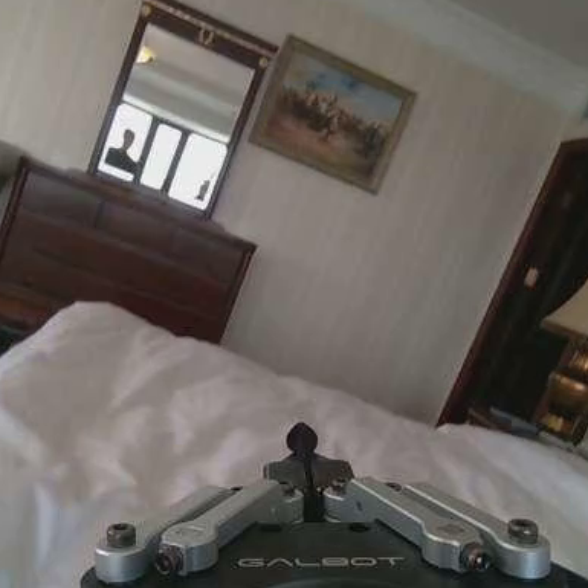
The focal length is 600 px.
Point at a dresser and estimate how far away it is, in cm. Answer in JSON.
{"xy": [81, 237], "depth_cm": 280.0}
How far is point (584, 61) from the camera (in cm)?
337.2
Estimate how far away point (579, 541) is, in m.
1.089
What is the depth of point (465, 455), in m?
1.397
